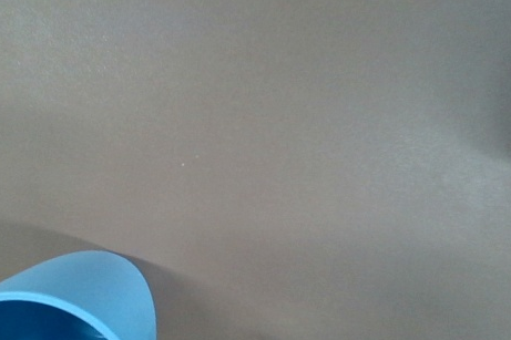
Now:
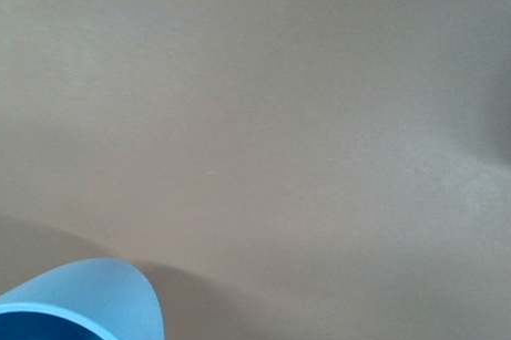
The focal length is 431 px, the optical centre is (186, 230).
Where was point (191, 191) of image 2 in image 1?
[161, 186]
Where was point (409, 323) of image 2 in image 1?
[404, 336]
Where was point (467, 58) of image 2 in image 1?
[472, 39]
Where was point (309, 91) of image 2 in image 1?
[296, 74]
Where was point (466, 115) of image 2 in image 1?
[470, 104]
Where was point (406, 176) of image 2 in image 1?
[403, 172]
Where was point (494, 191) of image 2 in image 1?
[500, 189]
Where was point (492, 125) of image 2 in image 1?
[499, 116]
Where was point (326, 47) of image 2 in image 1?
[316, 24]
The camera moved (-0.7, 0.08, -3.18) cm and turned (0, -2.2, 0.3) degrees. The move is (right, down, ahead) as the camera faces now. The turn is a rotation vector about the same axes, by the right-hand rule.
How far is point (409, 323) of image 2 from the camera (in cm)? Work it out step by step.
Same point in image 1: (404, 336)
Lens distortion: small
Without the rotation = (404, 336) rotated by (0, 2.2, -0.3) degrees = (426, 337)
Shift in x = 426 - 409 = 17 px
Pixels from centre = 426 - 186 = 240 px
Depth = (focal length × move right - pixels from centre × move ahead) / shift = (431 × (-0.7) - 240 × (-3.18)) / 17 = (-301.7 - (-763.2)) / 17 = 461.5 / 17 = 27.1 cm
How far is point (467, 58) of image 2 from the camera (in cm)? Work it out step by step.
Same point in image 1: (472, 39)
Lens distortion: small
Without the rotation = (472, 39) rotated by (0, 2.2, -0.3) degrees = (495, 32)
Shift in x = 495 - 467 = 28 px
Pixels from centre = 495 - 186 = 309 px
Depth = (focal length × move right - pixels from centre × move ahead) / shift = (431 × (-0.7) - 309 × (-3.18)) / 28 = (-301.7 - (-982.62)) / 28 = 680.92 / 28 = 24.3 cm
